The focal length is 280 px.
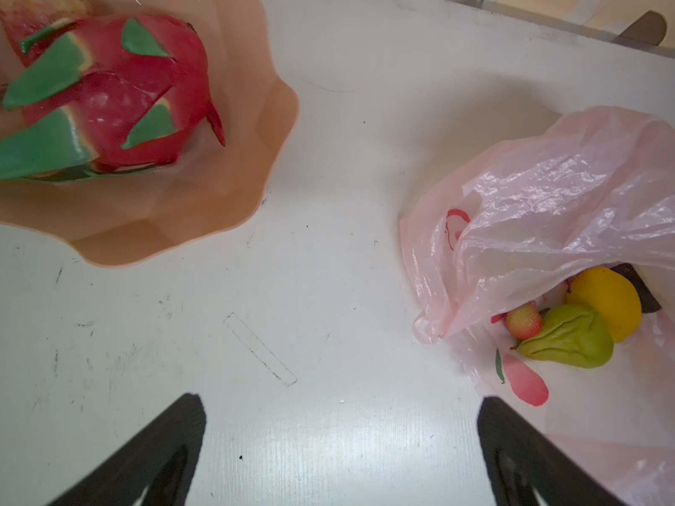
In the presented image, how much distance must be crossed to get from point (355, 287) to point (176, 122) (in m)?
0.21

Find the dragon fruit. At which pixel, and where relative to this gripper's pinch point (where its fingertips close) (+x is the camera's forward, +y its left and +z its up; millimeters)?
(113,96), offset (89, 144, 145)

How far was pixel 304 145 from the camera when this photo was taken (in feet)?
1.01

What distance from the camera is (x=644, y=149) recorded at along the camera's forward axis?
0.749 ft

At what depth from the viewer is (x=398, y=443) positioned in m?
0.30

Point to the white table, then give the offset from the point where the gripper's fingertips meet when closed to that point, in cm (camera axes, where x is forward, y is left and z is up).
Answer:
(245, 307), offset (18.3, 9.1, 0.1)

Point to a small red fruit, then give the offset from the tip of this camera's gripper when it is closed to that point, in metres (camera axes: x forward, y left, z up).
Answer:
(523,321), offset (0.226, -0.213, -0.023)

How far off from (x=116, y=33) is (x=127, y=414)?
0.27 m

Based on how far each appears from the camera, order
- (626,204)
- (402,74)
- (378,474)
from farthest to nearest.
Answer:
(402,74), (378,474), (626,204)

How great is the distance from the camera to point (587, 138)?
233 millimetres

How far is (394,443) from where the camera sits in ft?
0.97

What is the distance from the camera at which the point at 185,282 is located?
0.878 feet

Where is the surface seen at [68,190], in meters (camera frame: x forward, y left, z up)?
(0.231, 0.217, 0.047)

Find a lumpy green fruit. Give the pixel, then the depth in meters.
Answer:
[569,337], 0.315 meters

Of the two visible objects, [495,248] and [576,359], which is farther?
[576,359]

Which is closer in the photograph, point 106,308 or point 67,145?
point 67,145

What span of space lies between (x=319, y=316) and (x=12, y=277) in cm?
26.1

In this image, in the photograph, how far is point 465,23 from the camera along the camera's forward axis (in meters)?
0.38

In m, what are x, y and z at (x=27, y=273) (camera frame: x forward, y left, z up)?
(0.241, 0.260, -0.016)

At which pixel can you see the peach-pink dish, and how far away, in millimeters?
[209, 193], 257 millimeters

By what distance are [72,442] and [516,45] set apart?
0.66 metres

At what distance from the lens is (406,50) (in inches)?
13.91

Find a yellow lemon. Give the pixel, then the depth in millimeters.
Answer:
(603,302), 331 millimeters
